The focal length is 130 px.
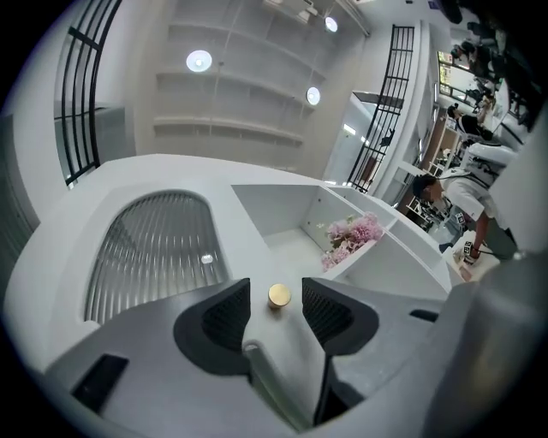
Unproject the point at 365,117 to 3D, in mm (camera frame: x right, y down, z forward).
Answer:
(3937, -4413, 4210)

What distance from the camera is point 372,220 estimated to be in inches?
11.72

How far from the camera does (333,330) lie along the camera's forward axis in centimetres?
6.8

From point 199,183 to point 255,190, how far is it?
0.514 ft

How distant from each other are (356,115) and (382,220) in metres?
6.189

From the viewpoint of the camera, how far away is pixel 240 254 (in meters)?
0.152

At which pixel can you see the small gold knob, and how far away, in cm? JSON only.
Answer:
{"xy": [279, 297], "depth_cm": 11.5}

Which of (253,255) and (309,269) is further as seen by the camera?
(309,269)

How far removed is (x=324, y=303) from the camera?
8.2 cm

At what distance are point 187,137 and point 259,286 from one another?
15.621 ft

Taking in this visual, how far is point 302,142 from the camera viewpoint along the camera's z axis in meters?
5.157

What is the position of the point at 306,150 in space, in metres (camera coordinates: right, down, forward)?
(1.285, -2.914, 5.217)

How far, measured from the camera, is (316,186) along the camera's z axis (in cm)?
52.9

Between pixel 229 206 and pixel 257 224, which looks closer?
pixel 229 206

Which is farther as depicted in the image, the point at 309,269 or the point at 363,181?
the point at 363,181

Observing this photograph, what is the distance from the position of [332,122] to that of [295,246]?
222.49 inches

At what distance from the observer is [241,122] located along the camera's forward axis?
11.781 ft

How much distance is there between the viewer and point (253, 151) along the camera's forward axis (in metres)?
4.472
